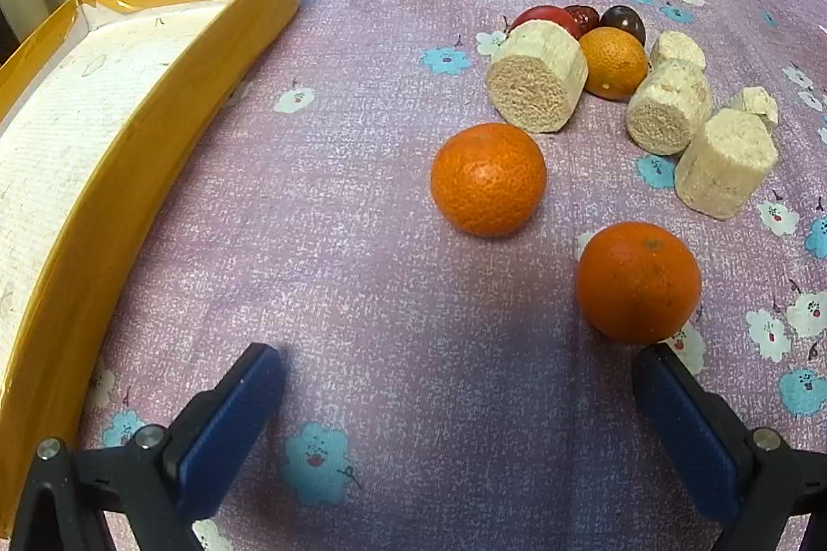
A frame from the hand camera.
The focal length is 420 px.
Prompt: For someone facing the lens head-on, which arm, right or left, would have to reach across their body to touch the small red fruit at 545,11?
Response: Right.

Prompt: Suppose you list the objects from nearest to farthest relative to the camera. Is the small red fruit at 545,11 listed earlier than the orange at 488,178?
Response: No.

